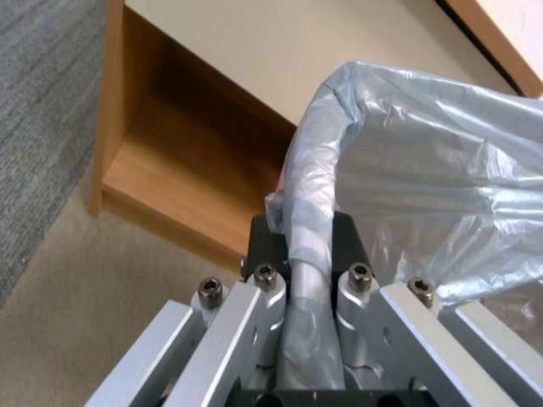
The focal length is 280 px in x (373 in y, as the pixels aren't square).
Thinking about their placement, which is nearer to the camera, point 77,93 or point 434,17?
point 434,17

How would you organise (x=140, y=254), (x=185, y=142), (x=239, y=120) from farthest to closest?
(x=239, y=120) → (x=185, y=142) → (x=140, y=254)

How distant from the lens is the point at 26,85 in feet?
1.513

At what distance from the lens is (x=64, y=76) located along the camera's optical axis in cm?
50.8

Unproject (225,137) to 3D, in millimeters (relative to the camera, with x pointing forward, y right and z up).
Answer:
(561, -92, 100)

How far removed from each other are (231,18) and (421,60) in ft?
0.593

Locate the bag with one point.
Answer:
(309,215)

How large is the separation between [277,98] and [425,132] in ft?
0.623

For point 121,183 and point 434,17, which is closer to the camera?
point 434,17

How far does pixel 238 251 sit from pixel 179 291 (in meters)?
0.106

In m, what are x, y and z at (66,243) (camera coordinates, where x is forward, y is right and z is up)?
(0.389, -0.290, -0.044)

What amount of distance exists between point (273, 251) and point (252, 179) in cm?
43.9

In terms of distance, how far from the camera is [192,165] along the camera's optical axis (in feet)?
1.586

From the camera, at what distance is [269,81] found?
0.936 feet

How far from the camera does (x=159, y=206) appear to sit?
1.358 ft

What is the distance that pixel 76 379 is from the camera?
1.082ft

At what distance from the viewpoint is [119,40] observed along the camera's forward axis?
275mm

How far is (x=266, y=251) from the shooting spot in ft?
0.369
